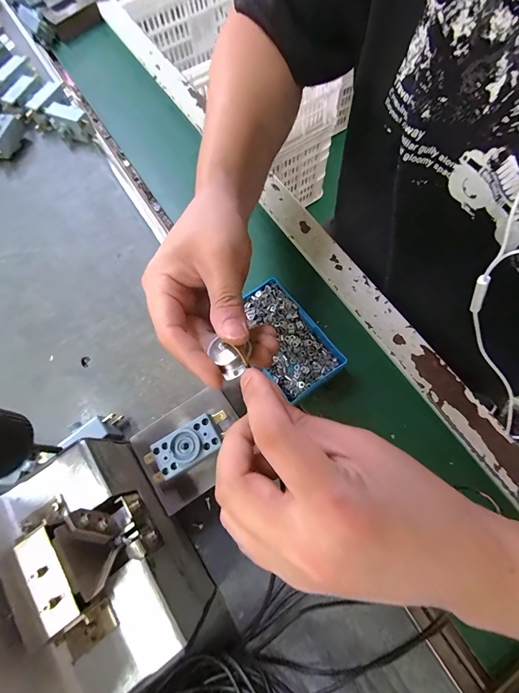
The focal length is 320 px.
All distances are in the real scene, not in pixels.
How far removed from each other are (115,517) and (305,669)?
16.5cm

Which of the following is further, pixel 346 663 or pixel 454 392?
pixel 454 392

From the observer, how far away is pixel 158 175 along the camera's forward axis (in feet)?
1.375

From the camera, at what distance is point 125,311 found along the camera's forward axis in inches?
12.41

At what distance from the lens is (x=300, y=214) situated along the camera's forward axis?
38.1cm

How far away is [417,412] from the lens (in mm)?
298

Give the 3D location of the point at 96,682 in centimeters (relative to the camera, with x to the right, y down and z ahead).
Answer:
(-8.0, 16.4, 15.8)

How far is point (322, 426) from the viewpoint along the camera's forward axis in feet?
0.551

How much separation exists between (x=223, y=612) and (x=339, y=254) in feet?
1.115

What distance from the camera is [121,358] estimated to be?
11.76 inches

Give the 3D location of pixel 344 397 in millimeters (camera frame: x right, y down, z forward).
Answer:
(81, 49, 306)

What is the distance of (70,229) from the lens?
0.349 metres

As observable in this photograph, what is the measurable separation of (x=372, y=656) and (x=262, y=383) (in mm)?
206

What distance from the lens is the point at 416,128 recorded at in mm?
221

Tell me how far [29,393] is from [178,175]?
0.314 m

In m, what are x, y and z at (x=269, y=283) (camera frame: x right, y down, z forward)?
(0.010, -0.064, 0.327)

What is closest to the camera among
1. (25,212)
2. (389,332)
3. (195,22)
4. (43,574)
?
(43,574)

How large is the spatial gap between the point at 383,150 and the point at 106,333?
30.0 cm

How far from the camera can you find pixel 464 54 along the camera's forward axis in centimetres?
18.5

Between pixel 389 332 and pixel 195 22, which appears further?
pixel 195 22

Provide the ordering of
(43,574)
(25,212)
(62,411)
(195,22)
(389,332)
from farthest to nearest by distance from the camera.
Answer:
1. (195,22)
2. (25,212)
3. (389,332)
4. (62,411)
5. (43,574)

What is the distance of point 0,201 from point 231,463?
41.4 centimetres

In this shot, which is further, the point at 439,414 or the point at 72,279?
the point at 72,279
